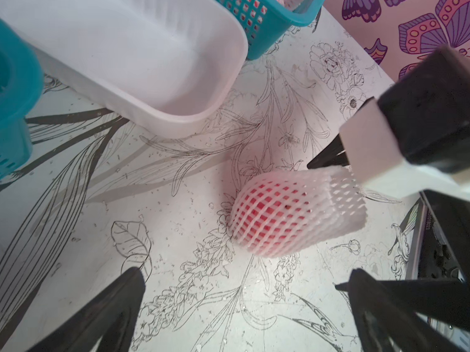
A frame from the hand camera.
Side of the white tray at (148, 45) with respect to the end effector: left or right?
I'd say left.
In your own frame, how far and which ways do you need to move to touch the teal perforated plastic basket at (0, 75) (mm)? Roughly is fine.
The teal perforated plastic basket at (0, 75) is 145 millimetres to the left, 75 millimetres up and 69 millimetres forward.
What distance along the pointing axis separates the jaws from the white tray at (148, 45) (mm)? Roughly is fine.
240 millimetres.
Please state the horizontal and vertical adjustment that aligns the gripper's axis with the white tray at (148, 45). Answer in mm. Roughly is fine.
Aligning the claw with the white tray at (148, 45) in the gripper frame takes 126 millimetres to the left and 92 millimetres up.
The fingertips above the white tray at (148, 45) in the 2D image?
No.
